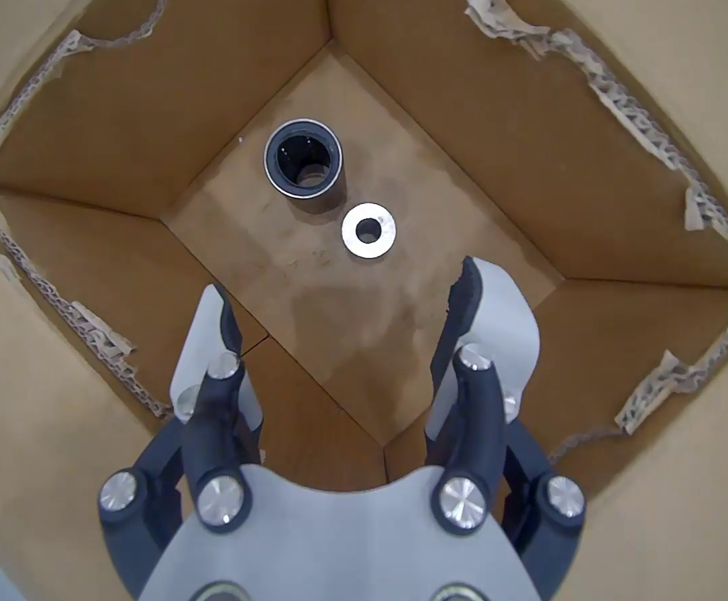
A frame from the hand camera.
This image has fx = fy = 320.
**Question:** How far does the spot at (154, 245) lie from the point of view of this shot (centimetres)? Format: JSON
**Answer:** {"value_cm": 22.9}

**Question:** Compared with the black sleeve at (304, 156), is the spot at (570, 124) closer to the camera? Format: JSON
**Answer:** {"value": true}

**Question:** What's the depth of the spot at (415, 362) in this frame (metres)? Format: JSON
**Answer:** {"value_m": 0.281}

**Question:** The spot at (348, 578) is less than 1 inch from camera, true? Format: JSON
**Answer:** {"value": false}

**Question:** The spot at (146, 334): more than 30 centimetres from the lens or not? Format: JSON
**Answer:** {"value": false}

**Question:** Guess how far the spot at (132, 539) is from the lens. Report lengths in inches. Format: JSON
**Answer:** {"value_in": 2.4}

